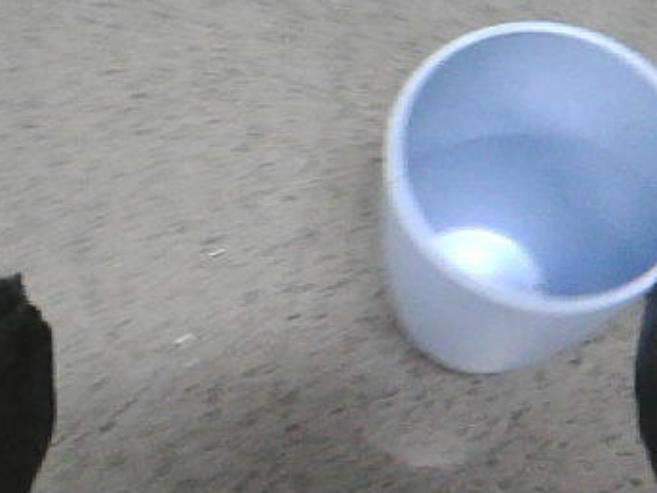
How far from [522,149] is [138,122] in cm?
14.6

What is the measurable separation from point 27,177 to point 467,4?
183mm

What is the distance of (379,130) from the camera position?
34.9cm

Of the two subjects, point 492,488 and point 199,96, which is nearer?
point 492,488

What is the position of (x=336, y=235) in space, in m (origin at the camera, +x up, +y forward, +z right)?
(0.004, 0.332, 0.003)

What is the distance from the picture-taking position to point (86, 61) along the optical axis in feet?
1.17

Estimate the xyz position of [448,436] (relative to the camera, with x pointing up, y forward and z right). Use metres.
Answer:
(-0.060, 0.306, 0.038)

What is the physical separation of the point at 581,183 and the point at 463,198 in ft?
0.15

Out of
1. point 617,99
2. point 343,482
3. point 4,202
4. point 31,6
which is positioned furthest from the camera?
point 31,6

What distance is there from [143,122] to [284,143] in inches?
2.08

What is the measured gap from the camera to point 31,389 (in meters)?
0.10

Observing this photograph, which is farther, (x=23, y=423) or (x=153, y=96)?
(x=153, y=96)

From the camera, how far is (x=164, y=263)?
32.6cm

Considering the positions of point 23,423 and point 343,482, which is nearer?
point 23,423

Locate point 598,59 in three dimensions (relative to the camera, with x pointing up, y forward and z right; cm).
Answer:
(4.9, 24.2, 7.2)

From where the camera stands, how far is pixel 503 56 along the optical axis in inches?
9.71

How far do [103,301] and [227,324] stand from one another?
0.04 meters

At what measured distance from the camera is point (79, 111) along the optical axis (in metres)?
0.35

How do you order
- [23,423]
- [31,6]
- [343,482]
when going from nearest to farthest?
[23,423]
[343,482]
[31,6]

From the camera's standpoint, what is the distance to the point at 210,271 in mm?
325

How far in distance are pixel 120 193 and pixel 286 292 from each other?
0.07 meters

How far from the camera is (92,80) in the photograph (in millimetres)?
354

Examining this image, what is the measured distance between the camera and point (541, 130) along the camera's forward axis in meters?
0.27
